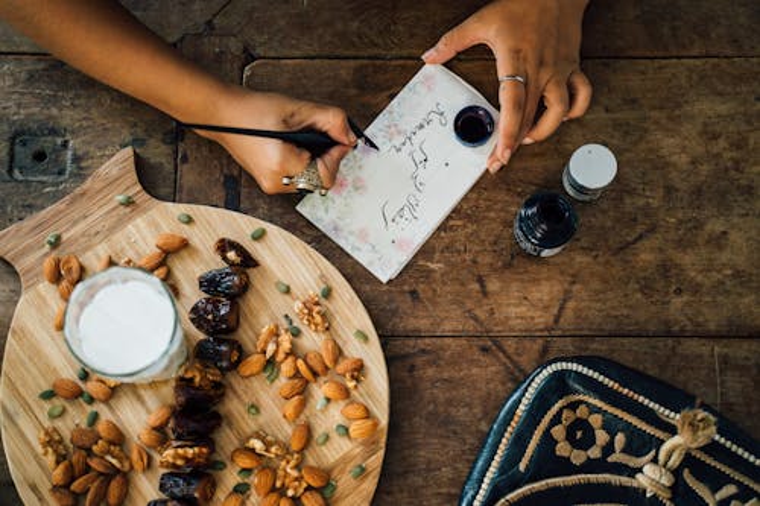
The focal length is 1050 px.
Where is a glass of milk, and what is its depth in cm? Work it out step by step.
Position in the image: (125, 327)
Edges: (75, 289), (178, 366)
Apparent size = √((178 − 75)² + (366 − 289)²) = 129 px
Real size ≈ 9.0 cm
Distance = focal length × real size / apparent size = 1050 × 9.0 / 129 = 73.3 cm
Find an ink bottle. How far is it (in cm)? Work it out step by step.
Position in the image: (544, 224)
Edges: (526, 251), (563, 196)
Apparent size = √((563 − 526)² + (251 − 196)²) = 66 px
Real size ≈ 4.8 cm
Distance = focal length × real size / apparent size = 1050 × 4.8 / 66 = 76.4 cm
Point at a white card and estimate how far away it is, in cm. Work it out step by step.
Position in the image: (403, 175)
Edges: (350, 253), (465, 82)
Apparent size = √((465 − 350)² + (253 − 82)²) = 206 px
Real size ≈ 15.8 cm
Distance = focal length × real size / apparent size = 1050 × 15.8 / 206 = 80.5 cm
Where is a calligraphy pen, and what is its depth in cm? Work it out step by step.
Position in the image: (291, 137)
Edges: (180, 123), (376, 145)
Apparent size = √((376 − 180)² + (145 − 123)²) = 197 px
Real size ≈ 14.6 cm
Distance = focal length × real size / apparent size = 1050 × 14.6 / 197 = 77.8 cm
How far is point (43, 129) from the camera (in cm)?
82.2
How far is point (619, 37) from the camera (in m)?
0.828
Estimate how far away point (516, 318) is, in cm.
79.5
